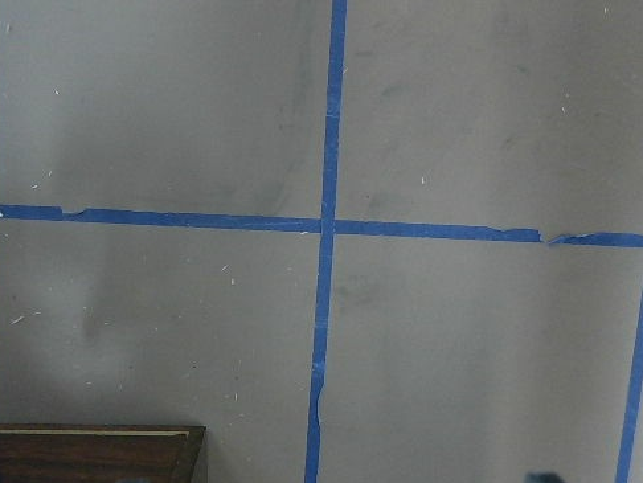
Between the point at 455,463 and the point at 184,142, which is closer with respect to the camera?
the point at 184,142

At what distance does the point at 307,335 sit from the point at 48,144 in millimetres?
229

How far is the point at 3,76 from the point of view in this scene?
1.368 ft

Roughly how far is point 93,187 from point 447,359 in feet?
0.94

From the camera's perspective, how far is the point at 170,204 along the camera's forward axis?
434 mm

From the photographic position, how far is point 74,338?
0.44 meters

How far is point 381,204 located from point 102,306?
21.5cm

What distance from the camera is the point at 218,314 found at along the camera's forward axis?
17.49 inches

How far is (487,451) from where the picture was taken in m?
0.47

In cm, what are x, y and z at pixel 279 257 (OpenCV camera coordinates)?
(-3.0, 1.2, 44.3)

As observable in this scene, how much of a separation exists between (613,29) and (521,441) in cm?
30.3

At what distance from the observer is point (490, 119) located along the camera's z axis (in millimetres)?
442

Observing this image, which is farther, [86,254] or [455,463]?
[455,463]

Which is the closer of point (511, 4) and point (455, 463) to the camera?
point (511, 4)

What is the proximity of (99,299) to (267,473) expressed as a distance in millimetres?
182

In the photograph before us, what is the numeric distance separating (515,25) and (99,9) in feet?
0.93

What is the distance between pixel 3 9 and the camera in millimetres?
413

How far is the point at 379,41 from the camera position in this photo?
16.97 inches

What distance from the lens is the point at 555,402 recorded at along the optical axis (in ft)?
1.53

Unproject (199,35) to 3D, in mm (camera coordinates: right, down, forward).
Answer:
(-84, -141, 423)

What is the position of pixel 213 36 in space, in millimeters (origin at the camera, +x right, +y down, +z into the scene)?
(-74, -140, 423)
